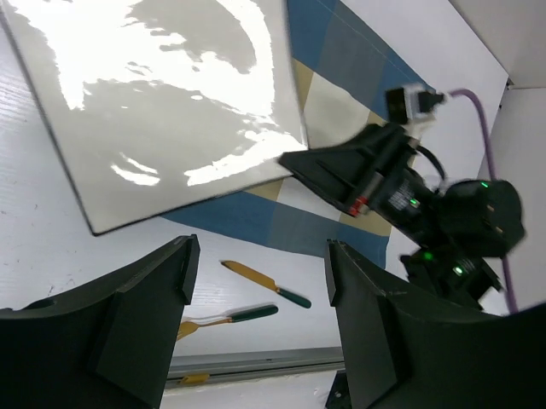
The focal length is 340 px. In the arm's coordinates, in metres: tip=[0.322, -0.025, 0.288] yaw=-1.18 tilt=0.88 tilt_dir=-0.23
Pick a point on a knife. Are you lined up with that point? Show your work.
Knife: pixel (249, 273)
Going straight down, the gripper lands at: (156, 195)
Error right in the image ≈ 0.160 m
Error up in the image ≈ -0.147 m
Image right, in the arm's axes = (cos(yaw), sin(yaw)) = (cos(-1.18), sin(-1.18)) = (0.381, -0.925)
Image up, in the arm's axes = (-sin(yaw), cos(yaw)) = (0.925, 0.381)
Move = error right × image right + error up × image up = 0.160 × (0.381, -0.925) + (-0.147) × (0.925, 0.381) = (-0.075, -0.204) m
Goal = tip + move = (0.322, -0.025) + (-0.075, -0.204) = (0.247, -0.229) m
Length of the move = √((-0.075)² + (-0.204)²) = 0.217 m
Lined up (within 0.02 m)? 0.217 ≥ 0.02, so no
